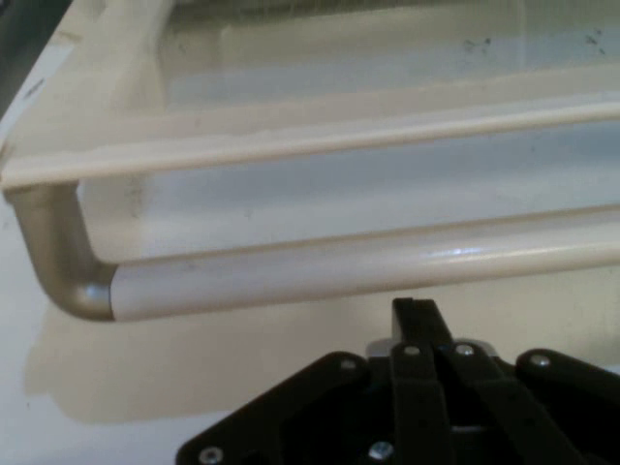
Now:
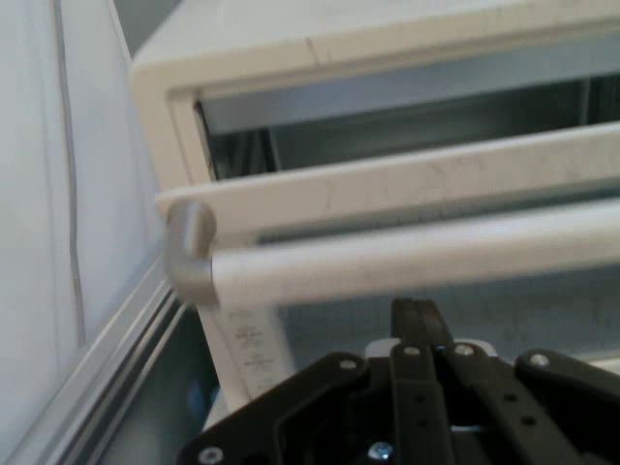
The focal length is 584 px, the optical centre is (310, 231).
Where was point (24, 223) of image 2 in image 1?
out of view
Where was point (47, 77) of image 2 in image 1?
out of view
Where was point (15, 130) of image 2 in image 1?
out of view
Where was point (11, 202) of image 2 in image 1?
out of view
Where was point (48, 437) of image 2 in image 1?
out of view
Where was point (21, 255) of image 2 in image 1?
out of view
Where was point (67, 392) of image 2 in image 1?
out of view
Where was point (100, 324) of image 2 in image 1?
out of view
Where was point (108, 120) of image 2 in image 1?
out of view
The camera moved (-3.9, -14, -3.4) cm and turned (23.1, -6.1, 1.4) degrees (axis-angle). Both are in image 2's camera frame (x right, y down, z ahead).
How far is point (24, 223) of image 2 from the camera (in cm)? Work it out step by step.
In image 1: out of view, so can't triangulate
Depth ≈ 62.3 cm
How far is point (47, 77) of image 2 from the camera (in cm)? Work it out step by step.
In image 1: out of view, so can't triangulate
Depth ≈ 68.6 cm
